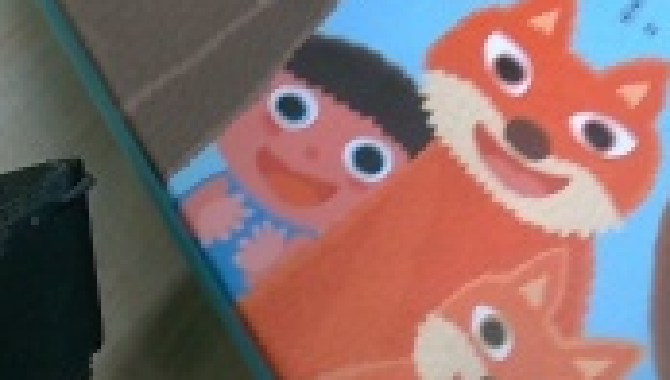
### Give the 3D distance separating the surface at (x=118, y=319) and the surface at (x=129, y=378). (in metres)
0.008 metres

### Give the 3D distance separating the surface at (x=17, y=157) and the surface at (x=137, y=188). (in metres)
0.017 metres

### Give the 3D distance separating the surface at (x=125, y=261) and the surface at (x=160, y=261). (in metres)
0.005 metres

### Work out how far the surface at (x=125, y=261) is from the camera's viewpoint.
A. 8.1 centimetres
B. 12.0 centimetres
B

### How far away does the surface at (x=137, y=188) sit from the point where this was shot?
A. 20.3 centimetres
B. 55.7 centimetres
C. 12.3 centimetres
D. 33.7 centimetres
C

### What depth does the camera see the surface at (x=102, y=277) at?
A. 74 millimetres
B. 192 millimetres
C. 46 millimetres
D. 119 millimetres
D

